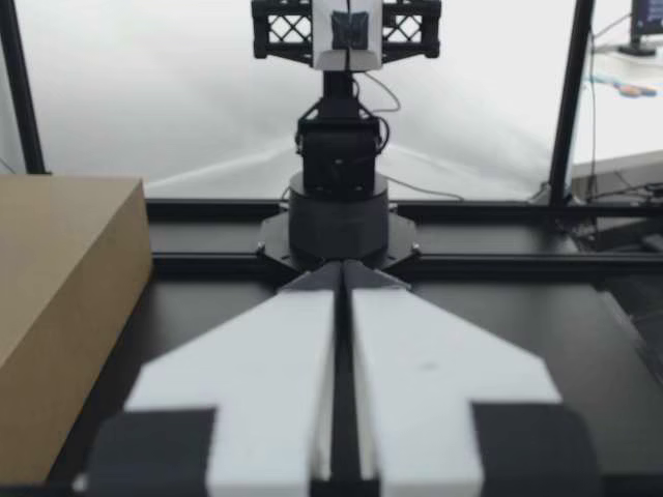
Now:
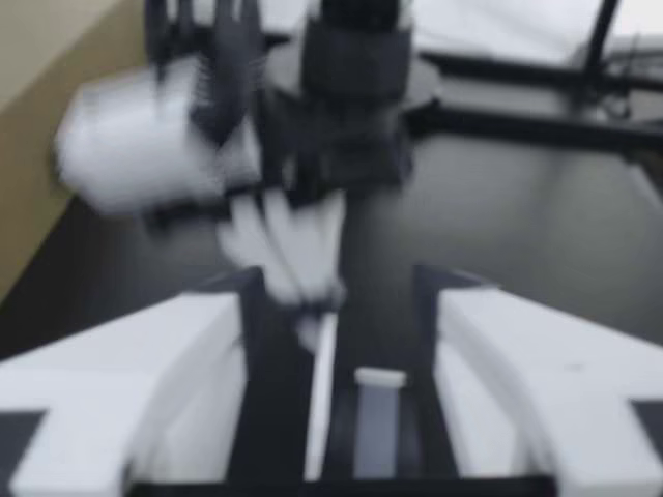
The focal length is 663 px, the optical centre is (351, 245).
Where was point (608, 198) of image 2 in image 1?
[585, 328]
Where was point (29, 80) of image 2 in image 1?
[52, 298]
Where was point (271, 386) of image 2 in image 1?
out of view
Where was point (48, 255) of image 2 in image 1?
[73, 450]
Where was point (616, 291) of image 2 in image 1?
[601, 422]
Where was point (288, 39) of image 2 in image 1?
[278, 208]
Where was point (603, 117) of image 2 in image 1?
[573, 247]
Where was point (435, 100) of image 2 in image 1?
[416, 253]
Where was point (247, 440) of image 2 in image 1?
out of view
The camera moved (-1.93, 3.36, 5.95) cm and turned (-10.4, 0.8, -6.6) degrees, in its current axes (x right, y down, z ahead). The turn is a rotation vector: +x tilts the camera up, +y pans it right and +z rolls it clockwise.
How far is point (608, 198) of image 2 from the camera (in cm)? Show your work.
In image 1: (585, 328)
Lens distortion: small
Without the rotation = (585, 328) rotated by (10.4, -0.8, 6.6) degrees = (568, 233)
Shift in x = 568 − 608 = -40 px
Pixels from centre = 568 − 351 = 217 px
Depth = (focal length × move right − pixels from centre × move ahead) ÷ shift = (663 × (-1.93) − 217 × 5.95) ÷ (-40) = (-1279.59 − 1291.15) ÷ (-40) = -2570.74 ÷ (-40) = 64.3 cm
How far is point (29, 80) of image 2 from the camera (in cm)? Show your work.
In image 1: (52, 298)
Lens distortion: small
Without the rotation = (52, 298) rotated by (10.4, -0.8, 6.6) degrees = (42, 142)
Shift in y = 142 − 80 = 62 px
Pixels from centre = 142 − 245 = -103 px
Depth = (focal length × move down − pixels from centre × move ahead) ÷ shift = (663 × 3.36 − (-103) × 5.95) ÷ 62 = (2227.68 − (-612.85)) ÷ 62 = 2840.53 ÷ 62 = 45.8 cm
